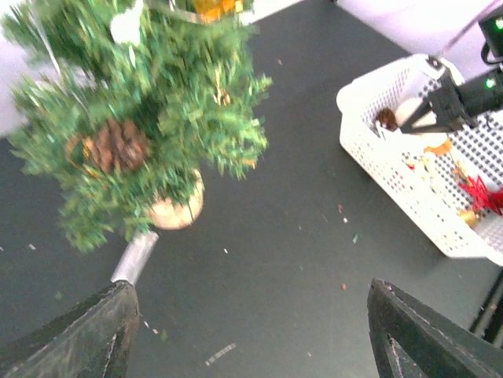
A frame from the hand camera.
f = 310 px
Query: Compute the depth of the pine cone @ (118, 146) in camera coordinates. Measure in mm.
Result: 222
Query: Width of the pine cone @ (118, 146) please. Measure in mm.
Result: 40
